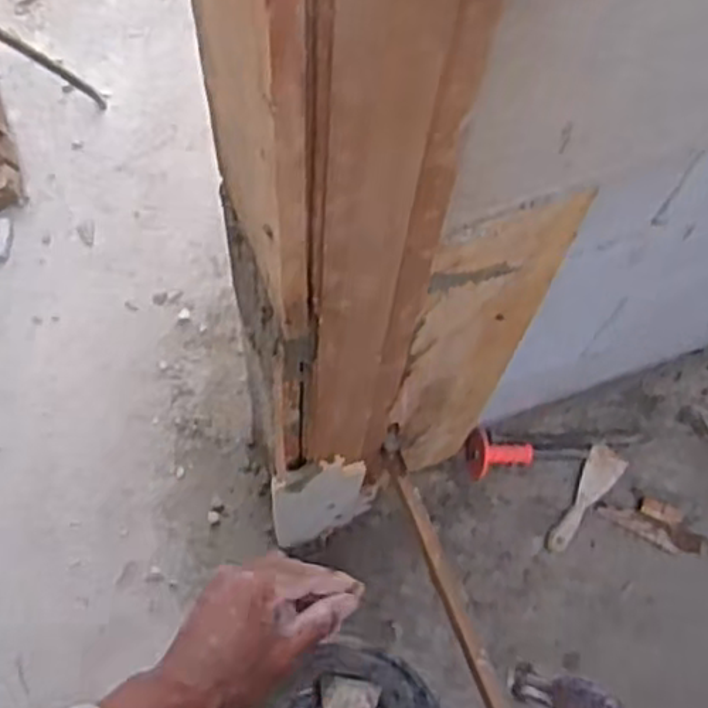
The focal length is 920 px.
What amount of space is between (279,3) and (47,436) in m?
1.24

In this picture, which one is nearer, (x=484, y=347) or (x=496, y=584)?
(x=484, y=347)

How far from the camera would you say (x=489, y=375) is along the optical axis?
1.18 meters

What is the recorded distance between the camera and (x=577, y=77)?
652 millimetres

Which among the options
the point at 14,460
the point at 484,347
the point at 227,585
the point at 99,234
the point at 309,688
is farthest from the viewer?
the point at 99,234

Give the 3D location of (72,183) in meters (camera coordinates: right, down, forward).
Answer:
(-0.526, -0.319, 1.707)

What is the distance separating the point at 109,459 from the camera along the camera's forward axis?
150.6 centimetres

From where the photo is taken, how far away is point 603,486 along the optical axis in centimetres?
155.5

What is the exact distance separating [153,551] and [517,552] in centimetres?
59.3

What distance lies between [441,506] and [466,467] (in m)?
0.08

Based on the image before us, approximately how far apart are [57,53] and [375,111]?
4.891 feet

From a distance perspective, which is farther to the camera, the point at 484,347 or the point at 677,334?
the point at 677,334

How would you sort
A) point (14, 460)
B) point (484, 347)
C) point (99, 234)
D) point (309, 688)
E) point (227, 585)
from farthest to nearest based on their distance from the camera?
point (99, 234)
point (14, 460)
point (309, 688)
point (484, 347)
point (227, 585)

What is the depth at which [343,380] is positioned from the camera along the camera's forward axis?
89.1 cm

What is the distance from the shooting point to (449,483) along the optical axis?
1.53 m

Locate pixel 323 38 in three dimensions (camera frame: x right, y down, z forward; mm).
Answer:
(-15, -151, 446)

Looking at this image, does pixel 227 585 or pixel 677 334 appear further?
pixel 677 334

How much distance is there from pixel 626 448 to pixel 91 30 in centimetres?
130.2

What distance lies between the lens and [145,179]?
1.71 meters

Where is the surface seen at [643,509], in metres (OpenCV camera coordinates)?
(0.479, 0.258, 1.547)

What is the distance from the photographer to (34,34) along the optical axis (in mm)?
1813

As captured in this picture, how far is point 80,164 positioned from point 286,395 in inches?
40.12

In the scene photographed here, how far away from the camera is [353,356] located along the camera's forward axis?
838 millimetres
